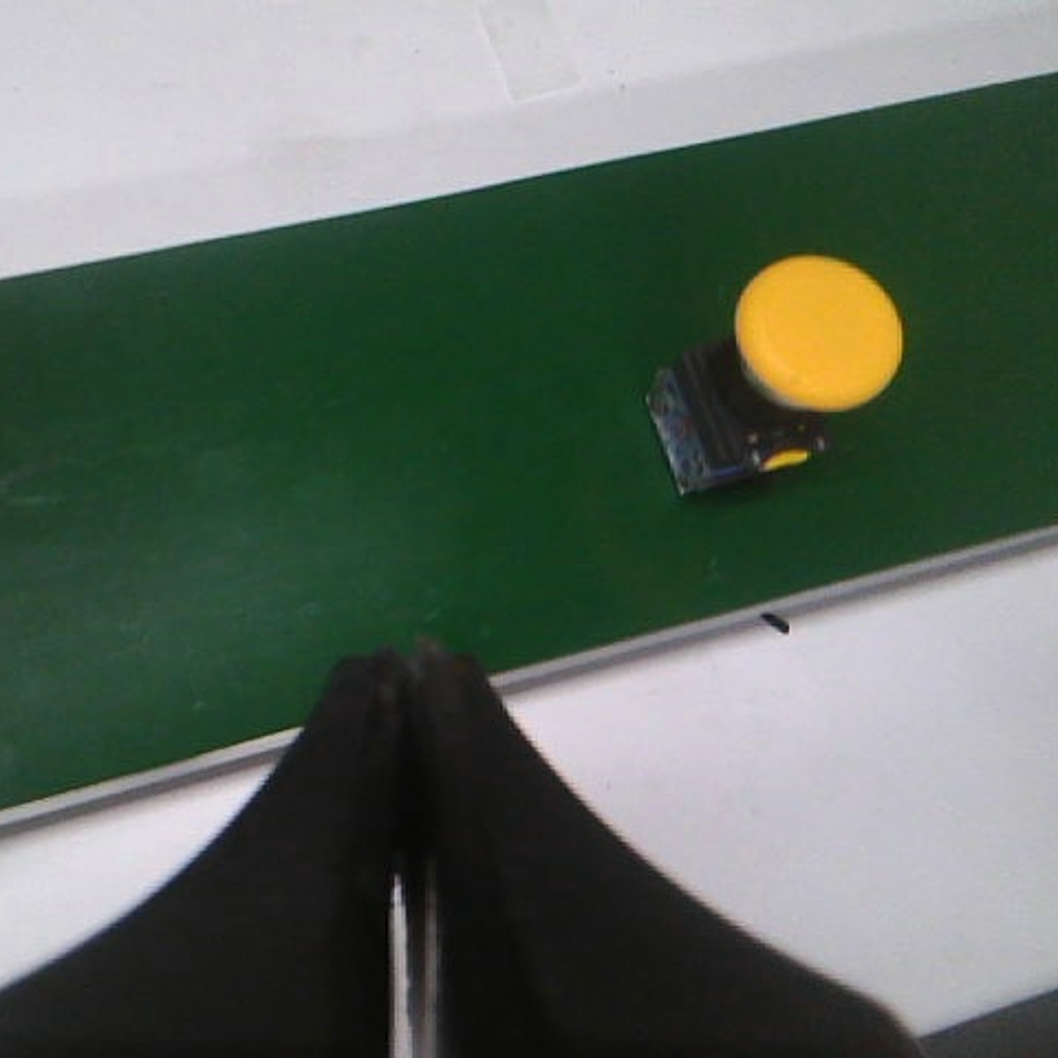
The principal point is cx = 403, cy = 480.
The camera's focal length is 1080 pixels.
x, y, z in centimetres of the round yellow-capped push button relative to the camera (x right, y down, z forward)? (9.6, -3.2, 24.9)
